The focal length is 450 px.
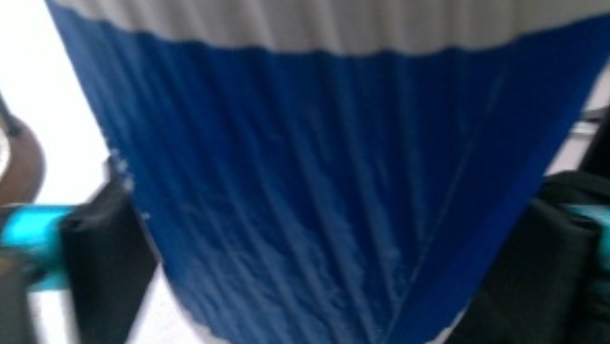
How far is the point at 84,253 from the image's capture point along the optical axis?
0.069 metres

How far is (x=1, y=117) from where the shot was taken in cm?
22.8

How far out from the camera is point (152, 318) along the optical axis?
0.192 meters

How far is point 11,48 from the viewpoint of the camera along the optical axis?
0.309 meters

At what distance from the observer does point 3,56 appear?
0.303m

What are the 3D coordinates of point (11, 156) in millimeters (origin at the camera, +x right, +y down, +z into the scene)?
(-158, -8, 227)

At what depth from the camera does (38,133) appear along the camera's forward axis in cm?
25.7

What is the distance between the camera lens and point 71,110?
0.272 meters

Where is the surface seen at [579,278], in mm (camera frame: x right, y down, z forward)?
(41, 16, 71)

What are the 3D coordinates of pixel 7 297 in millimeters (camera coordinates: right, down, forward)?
(-40, 17, 57)

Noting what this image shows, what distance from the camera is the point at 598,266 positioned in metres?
0.072

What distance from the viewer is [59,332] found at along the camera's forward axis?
184mm
